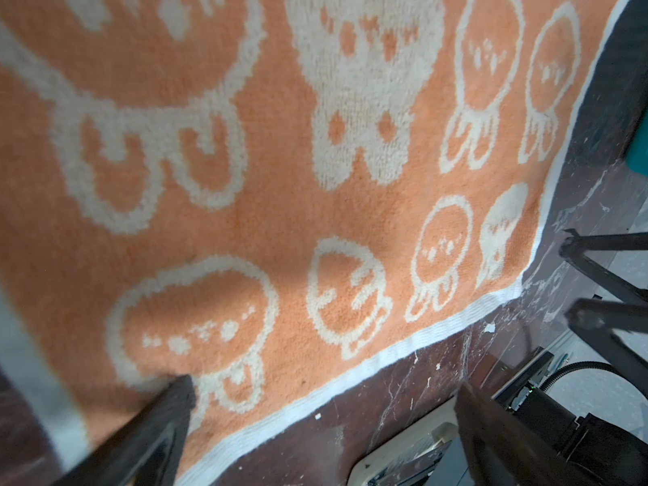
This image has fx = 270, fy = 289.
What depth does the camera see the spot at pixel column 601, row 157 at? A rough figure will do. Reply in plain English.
The spot at pixel column 601, row 157 sits 24 cm from the camera.
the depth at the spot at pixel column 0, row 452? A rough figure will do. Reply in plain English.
From where the picture was taken, the spot at pixel column 0, row 452 is about 7 cm away.
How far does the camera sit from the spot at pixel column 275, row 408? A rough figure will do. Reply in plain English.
The range from the camera to the spot at pixel column 275, row 408 is 12 cm.
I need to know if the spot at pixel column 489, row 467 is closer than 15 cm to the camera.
yes
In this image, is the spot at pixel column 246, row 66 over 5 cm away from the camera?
yes
